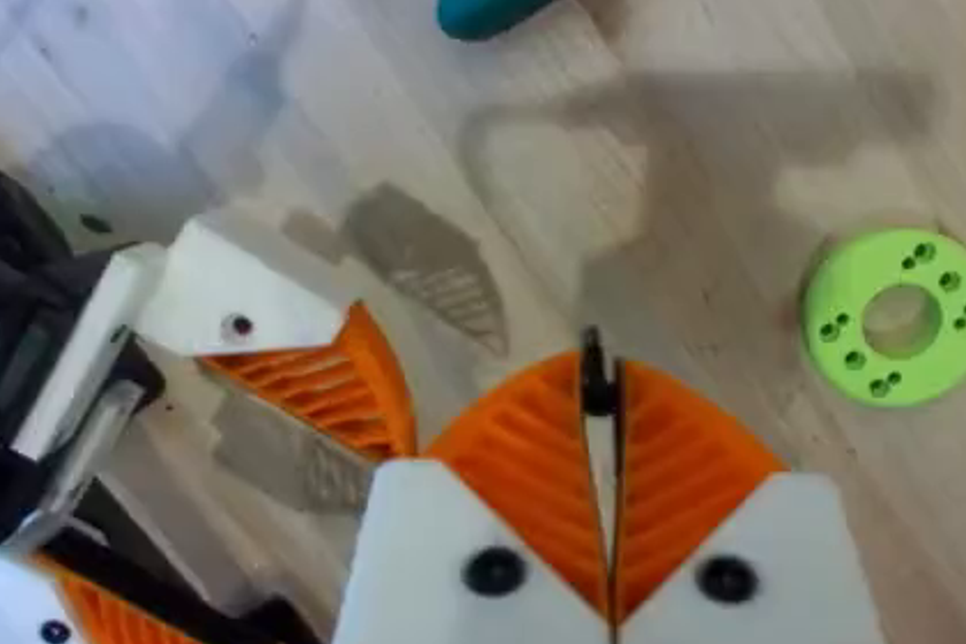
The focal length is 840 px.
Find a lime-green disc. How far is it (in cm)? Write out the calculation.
Position in the image: (888, 373)
Endpoints: (899, 228), (899, 405)
Apparent size = 405 - 228 = 177 px
True size ≈ 8.7 cm
Depth = focal length · true size / apparent size = 840 · 8.7 / 177 = 41.3 cm
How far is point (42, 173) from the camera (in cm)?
41.8
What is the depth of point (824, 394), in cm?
43.7
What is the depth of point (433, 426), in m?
0.449
